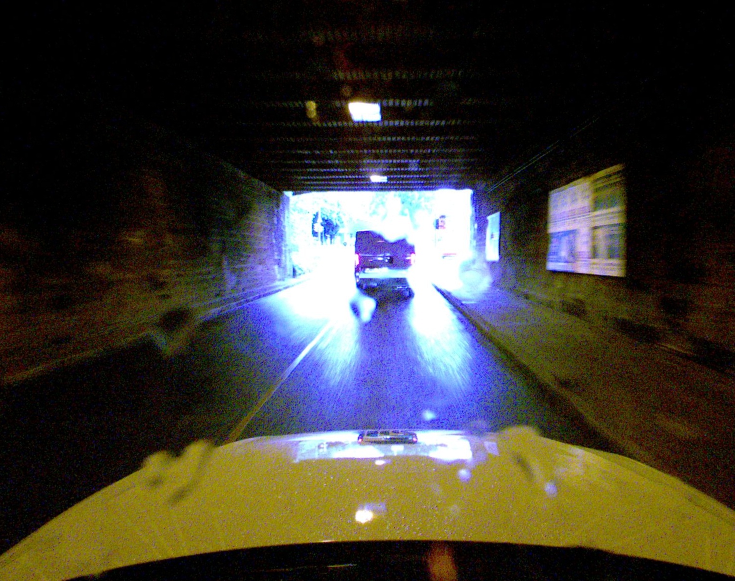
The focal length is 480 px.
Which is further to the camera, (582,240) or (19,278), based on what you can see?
(582,240)

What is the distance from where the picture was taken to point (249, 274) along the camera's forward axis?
669 inches

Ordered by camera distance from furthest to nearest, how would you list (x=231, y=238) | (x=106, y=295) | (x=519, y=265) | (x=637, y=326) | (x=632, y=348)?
(x=231, y=238)
(x=519, y=265)
(x=106, y=295)
(x=637, y=326)
(x=632, y=348)

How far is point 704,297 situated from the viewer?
551 cm

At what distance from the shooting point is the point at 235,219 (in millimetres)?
15716

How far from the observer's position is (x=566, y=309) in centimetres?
1005

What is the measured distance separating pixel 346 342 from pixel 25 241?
4815 millimetres

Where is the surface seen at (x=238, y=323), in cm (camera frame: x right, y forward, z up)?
(-277, 1072, -67)

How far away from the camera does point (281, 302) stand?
14.6m

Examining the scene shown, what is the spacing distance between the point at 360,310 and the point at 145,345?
5.39 m

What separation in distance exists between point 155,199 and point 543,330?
8240 millimetres

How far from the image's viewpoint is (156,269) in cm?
1048

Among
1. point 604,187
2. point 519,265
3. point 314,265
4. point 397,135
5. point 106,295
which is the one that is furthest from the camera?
point 314,265

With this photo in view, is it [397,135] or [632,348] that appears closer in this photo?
[632,348]

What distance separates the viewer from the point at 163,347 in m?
8.11

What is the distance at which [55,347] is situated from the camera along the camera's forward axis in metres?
7.33

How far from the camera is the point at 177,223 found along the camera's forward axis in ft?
37.6

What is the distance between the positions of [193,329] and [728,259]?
9005 millimetres

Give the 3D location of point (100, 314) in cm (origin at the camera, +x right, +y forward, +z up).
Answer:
(-454, 849, -37)

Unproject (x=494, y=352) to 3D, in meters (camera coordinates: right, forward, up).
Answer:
(1.87, 7.19, -0.89)

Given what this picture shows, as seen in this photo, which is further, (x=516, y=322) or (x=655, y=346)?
(x=516, y=322)

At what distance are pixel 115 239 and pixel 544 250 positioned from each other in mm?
9184

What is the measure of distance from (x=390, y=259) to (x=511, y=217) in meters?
4.00
